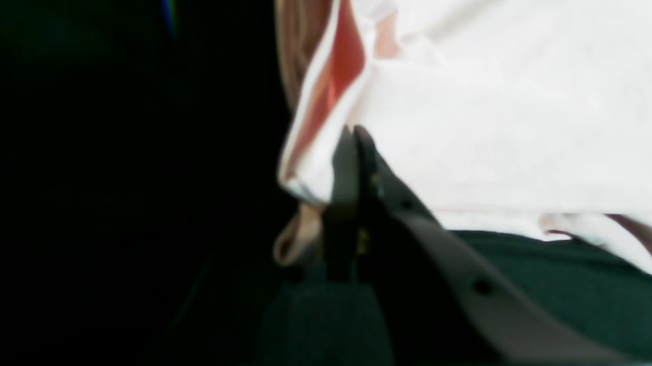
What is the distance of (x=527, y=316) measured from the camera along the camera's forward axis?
0.059 meters

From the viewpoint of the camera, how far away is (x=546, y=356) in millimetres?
52

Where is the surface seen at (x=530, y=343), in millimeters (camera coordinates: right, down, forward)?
(30, 23, 54)

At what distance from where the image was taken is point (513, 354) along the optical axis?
5.1 centimetres

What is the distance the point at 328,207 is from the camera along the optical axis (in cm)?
9.7

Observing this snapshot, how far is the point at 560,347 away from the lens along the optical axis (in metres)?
0.054

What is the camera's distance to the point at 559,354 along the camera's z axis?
0.053 meters

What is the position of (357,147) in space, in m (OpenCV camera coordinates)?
(0.009, -0.010, 0.106)

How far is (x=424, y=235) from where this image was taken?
0.253 ft

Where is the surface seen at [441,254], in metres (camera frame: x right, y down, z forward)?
(0.022, 0.014, 0.072)

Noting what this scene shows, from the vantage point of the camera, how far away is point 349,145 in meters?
0.108

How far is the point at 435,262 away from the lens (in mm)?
69
